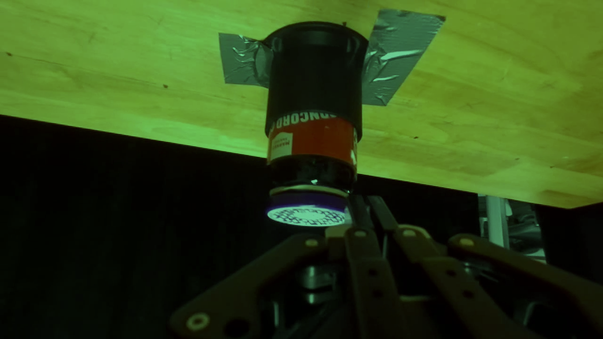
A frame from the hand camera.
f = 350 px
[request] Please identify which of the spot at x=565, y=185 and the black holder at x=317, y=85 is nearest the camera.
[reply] The black holder at x=317, y=85.
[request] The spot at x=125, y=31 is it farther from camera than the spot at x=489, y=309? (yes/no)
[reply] Yes.
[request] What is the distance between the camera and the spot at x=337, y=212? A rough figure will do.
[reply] Roughly 24 cm.
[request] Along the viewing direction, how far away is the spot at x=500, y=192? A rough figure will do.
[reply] Roughly 67 cm.
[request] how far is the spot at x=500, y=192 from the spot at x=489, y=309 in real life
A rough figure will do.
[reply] Roughly 68 cm.
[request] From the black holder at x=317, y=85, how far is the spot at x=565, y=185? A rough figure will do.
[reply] Roughly 58 cm.
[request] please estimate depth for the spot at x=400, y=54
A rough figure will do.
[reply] Roughly 30 cm.
